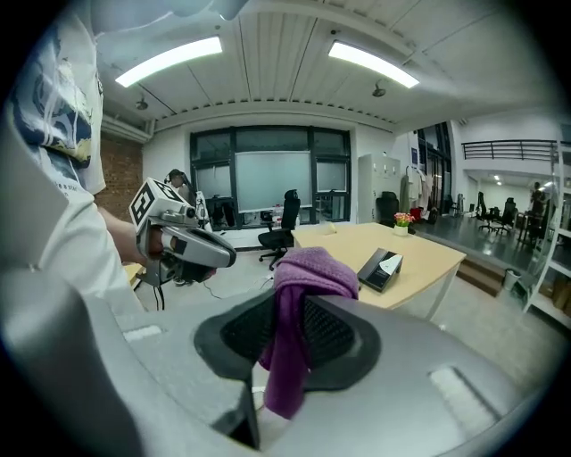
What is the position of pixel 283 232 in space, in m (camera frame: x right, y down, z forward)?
(-0.086, 0.107, 2.028)

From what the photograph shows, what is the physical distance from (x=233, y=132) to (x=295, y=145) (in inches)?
51.98

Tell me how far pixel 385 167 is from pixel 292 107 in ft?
6.914

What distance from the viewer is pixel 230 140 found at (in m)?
2.348

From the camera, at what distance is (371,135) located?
2.433 metres

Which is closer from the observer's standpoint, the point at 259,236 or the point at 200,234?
the point at 200,234

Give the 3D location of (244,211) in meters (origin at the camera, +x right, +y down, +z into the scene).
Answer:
(-0.918, -0.292, 2.679)

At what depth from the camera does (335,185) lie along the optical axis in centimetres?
291.2

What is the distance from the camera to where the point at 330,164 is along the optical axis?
279.4 cm

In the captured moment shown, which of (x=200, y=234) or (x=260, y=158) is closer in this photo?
(x=200, y=234)

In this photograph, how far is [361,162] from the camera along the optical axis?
7.827 ft

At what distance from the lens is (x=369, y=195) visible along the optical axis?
2.308 metres

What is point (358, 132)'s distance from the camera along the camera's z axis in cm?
238.7

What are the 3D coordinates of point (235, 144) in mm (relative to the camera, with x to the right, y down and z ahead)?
(-1078, -1653, 2417)

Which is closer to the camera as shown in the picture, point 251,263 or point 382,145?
point 251,263

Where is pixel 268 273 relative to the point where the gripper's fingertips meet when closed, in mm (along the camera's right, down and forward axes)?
(-278, 605, 1674)

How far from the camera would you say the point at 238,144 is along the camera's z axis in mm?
2438

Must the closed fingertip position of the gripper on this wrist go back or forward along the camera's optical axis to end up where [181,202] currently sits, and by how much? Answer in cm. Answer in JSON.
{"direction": "forward", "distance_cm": 8.9}

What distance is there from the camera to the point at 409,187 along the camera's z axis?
257.6 centimetres

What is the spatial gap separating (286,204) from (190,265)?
1961mm

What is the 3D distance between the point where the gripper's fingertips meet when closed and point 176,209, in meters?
0.207

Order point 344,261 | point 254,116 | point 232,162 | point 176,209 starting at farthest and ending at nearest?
point 232,162 > point 254,116 > point 344,261 > point 176,209

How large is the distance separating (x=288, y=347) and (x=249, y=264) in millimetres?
2095

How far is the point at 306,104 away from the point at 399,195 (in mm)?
2605

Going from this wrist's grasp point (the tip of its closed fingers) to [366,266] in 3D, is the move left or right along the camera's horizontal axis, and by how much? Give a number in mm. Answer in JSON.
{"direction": "right", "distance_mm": 323}

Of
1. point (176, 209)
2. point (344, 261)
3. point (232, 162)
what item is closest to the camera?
point (176, 209)

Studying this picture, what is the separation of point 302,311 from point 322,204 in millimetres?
3041
